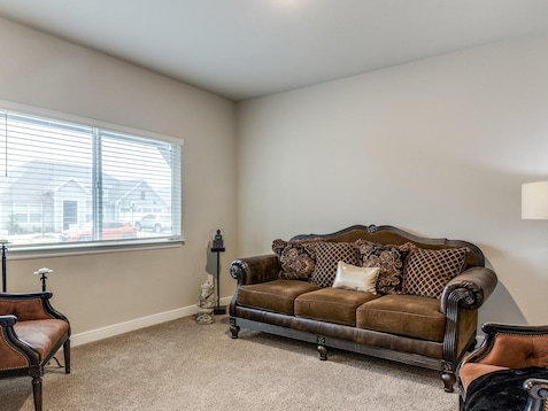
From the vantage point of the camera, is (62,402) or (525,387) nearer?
(525,387)

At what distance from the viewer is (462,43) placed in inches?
127

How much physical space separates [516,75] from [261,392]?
3.27 meters

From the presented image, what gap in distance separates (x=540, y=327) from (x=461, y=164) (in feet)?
6.51

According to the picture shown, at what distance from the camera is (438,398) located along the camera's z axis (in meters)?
2.29

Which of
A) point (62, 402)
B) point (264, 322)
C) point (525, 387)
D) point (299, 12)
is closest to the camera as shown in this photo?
point (525, 387)

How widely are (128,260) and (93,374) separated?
1322 millimetres

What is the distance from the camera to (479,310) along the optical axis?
127 inches

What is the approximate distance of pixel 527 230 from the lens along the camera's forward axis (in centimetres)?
300

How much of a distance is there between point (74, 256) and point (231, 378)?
6.17 ft

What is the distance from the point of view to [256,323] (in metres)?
3.46

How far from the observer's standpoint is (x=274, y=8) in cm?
283

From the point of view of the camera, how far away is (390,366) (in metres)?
2.82

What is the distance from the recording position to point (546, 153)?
9.67 feet

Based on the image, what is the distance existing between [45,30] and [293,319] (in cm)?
320

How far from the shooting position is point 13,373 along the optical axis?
2180mm

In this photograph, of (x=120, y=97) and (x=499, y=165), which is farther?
(x=120, y=97)

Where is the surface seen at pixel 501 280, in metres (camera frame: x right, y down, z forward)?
(2.01, 0.66, 3.12)

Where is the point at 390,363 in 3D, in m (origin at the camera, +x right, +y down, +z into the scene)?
(0.93, 1.27, 2.89)

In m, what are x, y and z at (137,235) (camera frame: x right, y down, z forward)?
(-1.43, 0.33, 4.10)

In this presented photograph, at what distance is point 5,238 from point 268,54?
8.90ft

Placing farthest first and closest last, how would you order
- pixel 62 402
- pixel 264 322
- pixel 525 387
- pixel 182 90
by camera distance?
pixel 182 90 → pixel 264 322 → pixel 62 402 → pixel 525 387

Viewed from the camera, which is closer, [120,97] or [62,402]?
[62,402]
